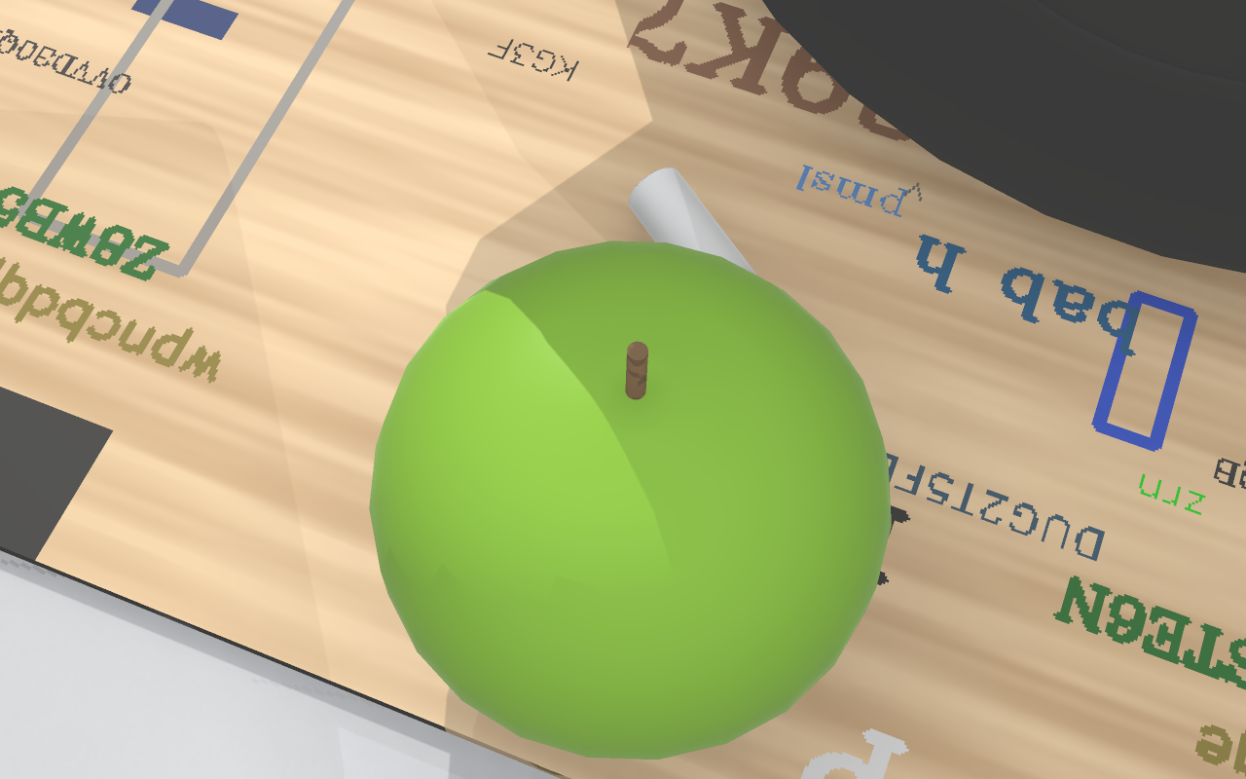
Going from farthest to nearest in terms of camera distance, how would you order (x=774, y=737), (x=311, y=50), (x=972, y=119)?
1. (x=311, y=50)
2. (x=972, y=119)
3. (x=774, y=737)

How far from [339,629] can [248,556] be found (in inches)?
0.76

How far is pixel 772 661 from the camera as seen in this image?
0.669 feet

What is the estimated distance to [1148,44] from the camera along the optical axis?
0.994 feet

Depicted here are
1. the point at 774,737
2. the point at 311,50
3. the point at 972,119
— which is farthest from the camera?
the point at 311,50

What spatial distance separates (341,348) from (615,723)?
9.8 cm

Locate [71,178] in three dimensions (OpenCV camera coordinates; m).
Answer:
(-0.098, -0.037, 0.291)

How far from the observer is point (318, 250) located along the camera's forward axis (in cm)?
28.5

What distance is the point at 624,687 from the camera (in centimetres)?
20.0

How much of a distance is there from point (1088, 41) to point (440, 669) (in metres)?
0.17

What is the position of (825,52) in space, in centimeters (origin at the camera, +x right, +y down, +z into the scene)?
(3.6, -5.9, 28.8)

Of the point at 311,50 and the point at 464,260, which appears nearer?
the point at 464,260

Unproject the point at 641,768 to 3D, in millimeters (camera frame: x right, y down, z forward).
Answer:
(3, 57, 245)

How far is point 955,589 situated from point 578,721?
7.9cm

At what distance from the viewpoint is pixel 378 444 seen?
223 mm

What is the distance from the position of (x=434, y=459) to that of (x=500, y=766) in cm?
6.5

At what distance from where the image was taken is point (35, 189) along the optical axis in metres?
0.29

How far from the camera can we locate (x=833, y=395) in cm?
21.0

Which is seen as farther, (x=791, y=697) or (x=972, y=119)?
(x=972, y=119)

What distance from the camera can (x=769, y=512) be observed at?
0.20 meters

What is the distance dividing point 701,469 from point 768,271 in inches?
3.72

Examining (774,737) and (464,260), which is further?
(464,260)

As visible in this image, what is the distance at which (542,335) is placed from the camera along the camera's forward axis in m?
0.20
